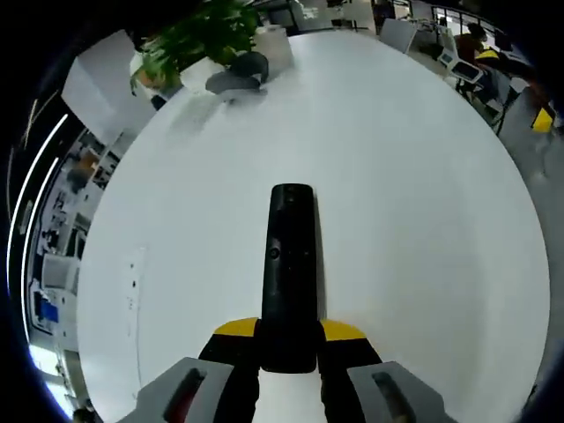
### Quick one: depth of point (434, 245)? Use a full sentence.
The camera sees point (434, 245) at a depth of 12.4 centimeters.

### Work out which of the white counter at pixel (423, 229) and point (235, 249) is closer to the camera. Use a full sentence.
Between the white counter at pixel (423, 229) and point (235, 249), the one more in the foreground is the white counter at pixel (423, 229).

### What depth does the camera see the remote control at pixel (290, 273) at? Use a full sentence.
The camera depth at the remote control at pixel (290, 273) is 11.8 centimeters.

